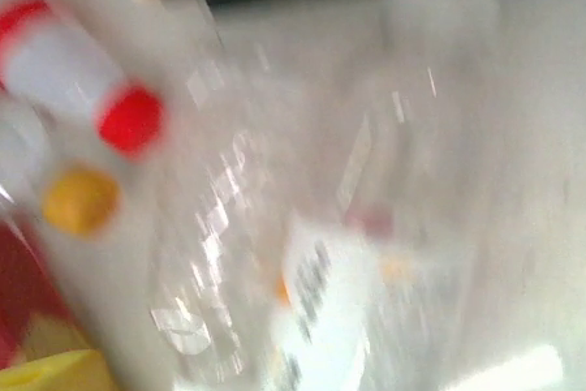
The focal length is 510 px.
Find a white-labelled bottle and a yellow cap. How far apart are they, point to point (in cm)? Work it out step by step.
White-labelled bottle: at (3, 31), depth ≈ 20.7 cm
Yellow cap: at (81, 200), depth ≈ 20.9 cm
Offset in the image plane ≈ 7.6 cm
Depth offset = 20.9 - 20.7 = 0.2 cm
Straight-line distance = √(offset in the image plane² + depth offset²) = √(7.6² + 0.2²) = 7.6 cm
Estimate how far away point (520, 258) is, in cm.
20.4
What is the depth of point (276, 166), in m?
0.227
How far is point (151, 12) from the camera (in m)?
0.236
